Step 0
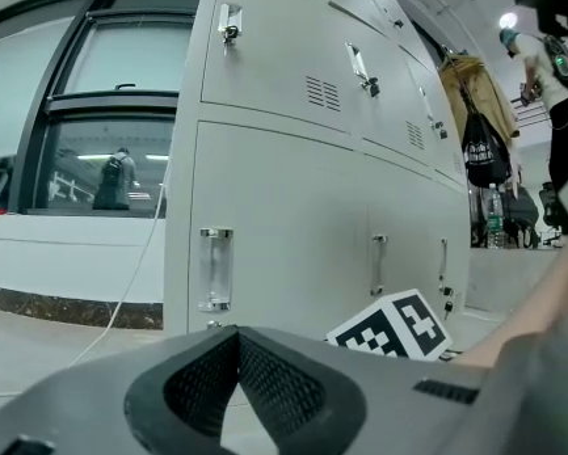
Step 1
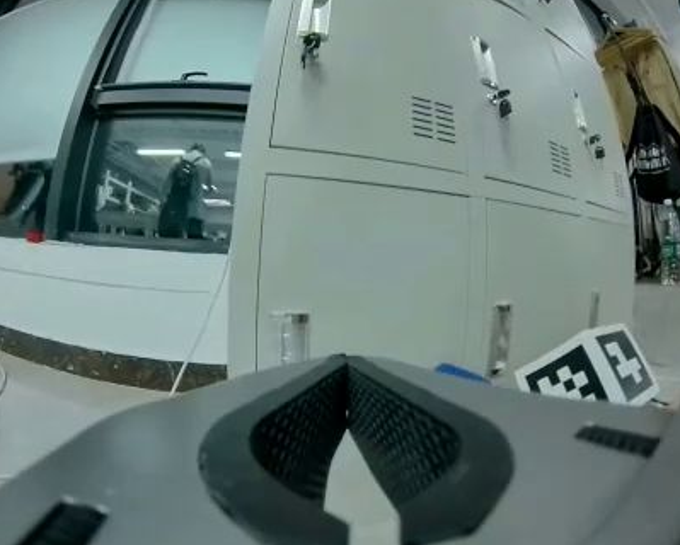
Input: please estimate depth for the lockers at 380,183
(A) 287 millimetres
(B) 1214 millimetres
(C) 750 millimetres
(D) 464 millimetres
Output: A
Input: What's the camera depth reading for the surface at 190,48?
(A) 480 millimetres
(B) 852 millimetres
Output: B
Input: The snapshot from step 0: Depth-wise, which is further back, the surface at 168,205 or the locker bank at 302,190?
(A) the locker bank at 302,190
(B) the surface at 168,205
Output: A
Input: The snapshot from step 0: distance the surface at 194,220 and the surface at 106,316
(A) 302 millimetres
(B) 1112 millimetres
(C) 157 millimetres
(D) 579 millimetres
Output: D
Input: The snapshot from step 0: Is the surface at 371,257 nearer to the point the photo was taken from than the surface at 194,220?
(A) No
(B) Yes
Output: A
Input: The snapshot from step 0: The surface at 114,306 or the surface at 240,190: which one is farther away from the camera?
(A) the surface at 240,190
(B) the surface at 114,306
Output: B
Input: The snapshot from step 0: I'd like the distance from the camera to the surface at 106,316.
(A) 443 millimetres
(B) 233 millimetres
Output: A
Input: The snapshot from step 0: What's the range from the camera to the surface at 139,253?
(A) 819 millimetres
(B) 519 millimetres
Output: B
